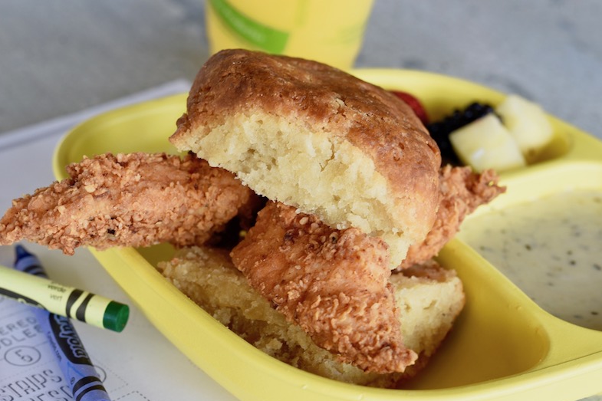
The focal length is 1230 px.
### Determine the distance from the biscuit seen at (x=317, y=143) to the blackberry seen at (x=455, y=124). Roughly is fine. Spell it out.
Thirteen centimetres.

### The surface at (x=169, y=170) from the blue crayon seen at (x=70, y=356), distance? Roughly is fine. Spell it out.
Six centimetres.

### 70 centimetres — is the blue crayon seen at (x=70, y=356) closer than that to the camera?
Yes.

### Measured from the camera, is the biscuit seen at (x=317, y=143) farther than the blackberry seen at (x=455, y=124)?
No.

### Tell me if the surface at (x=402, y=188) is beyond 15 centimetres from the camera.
Yes.

